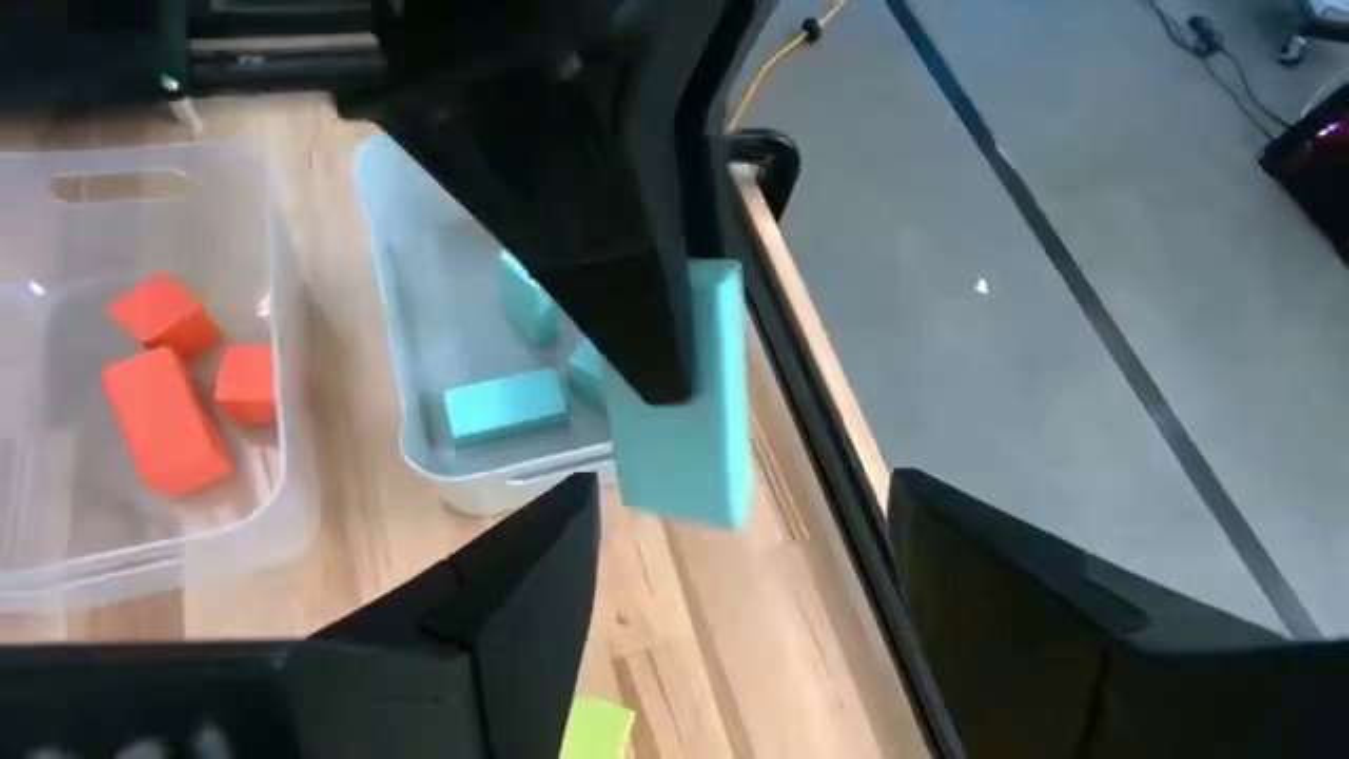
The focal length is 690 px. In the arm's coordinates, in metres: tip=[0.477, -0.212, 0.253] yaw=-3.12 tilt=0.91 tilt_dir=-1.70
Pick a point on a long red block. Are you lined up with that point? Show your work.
Long red block: at (171, 433)
Spot straight below the gripper: (608, 689)
Gap right in the image ≈ -0.209 m
Gap up in the image ≈ 0.096 m
Image right, in the arm's axes = (cos(yaw), sin(yaw)) = (cos(-3.12), sin(-3.12)) = (-1.000, -0.022)
Image up, in the arm's axes = (-sin(yaw), cos(yaw)) = (0.022, -1.000)
Move = gap right × image right + gap up × image up = -0.209 × (-1.000, -0.022) + 0.096 × (0.022, -1.000) = (0.211, -0.091) m
Target = tip + move = (0.477, -0.212) + (0.211, -0.091) = (0.688, -0.303) m
Length of the move = √(0.211² + (-0.091)²) = 0.230 m
Lined up (within 0.02 m)? 0.230 ≥ 0.02, so no
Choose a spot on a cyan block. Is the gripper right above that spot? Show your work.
Cyan block: at (521, 313)
Spot straight below the gripper: (608, 689)
Gap right in the image ≈ -0.064 m
Gap up in the image ≈ 0.186 m
Image right, in the arm's axes = (cos(yaw), sin(yaw)) = (cos(-3.12), sin(-3.12)) = (-1.000, -0.022)
Image up, in the arm's axes = (-sin(yaw), cos(yaw)) = (0.022, -1.000)
Move = gap right × image right + gap up × image up = -0.064 × (-1.000, -0.022) + 0.186 × (0.022, -1.000) = (0.068, -0.185) m
Target = tip + move = (0.477, -0.212) + (0.068, -0.185) = (0.545, -0.397) m
Length of the move = √(0.068² + (-0.185)²) = 0.197 m
Lined up (within 0.02 m)? 0.197 ≥ 0.02, so no
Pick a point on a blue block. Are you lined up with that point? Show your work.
Blue block: at (502, 407)
Spot straight below the gripper: (608, 689)
Gap right in the image ≈ -0.067 m
Gap up in the image ≈ 0.132 m
Image right, in the arm's axes = (cos(yaw), sin(yaw)) = (cos(-3.12), sin(-3.12)) = (-1.000, -0.022)
Image up, in the arm's axes = (-sin(yaw), cos(yaw)) = (0.022, -1.000)
Move = gap right × image right + gap up × image up = -0.067 × (-1.000, -0.022) + 0.132 × (0.022, -1.000) = (0.070, -0.131) m
Target = tip + move = (0.477, -0.212) + (0.070, -0.131) = (0.547, -0.343) m
Length of the move = √(0.070² + (-0.131)²) = 0.149 m
Lined up (within 0.02 m)? 0.149 ≥ 0.02, so no
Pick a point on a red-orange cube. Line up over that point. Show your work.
Red-orange cube: at (245, 391)
Spot straight below the gripper: (608, 689)
Gap right in the image ≈ -0.185 m
Gap up in the image ≈ 0.121 m
Image right, in the arm's axes = (cos(yaw), sin(yaw)) = (cos(-3.12), sin(-3.12)) = (-1.000, -0.022)
Image up, in the arm's axes = (-sin(yaw), cos(yaw)) = (0.022, -1.000)
Move = gap right × image right + gap up × image up = -0.185 × (-1.000, -0.022) + 0.121 × (0.022, -1.000) = (0.188, -0.117) m
Target = tip + move = (0.477, -0.212) + (0.188, -0.117) = (0.665, -0.329) m
Length of the move = √(0.188² + (-0.117)²) = 0.221 m
Lined up before moving (within 0.02 m)? 0.221 ≥ 0.02, so no
